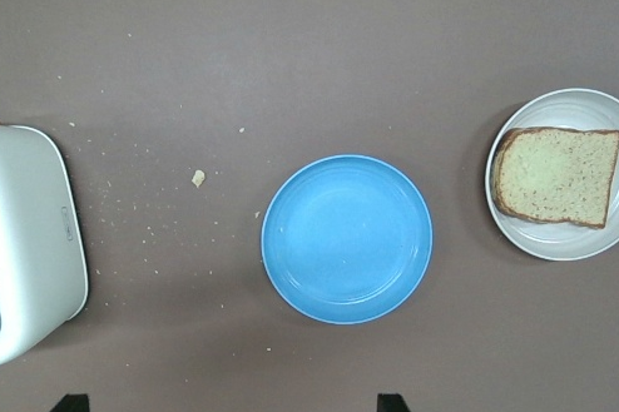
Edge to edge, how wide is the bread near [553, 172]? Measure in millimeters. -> Around 141 mm
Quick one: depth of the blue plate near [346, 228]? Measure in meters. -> Around 0.579 m
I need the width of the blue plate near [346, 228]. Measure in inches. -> Around 7.8 in
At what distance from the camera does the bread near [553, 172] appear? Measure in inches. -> Around 22.0 in
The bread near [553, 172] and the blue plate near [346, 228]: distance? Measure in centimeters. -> Around 24.6 cm
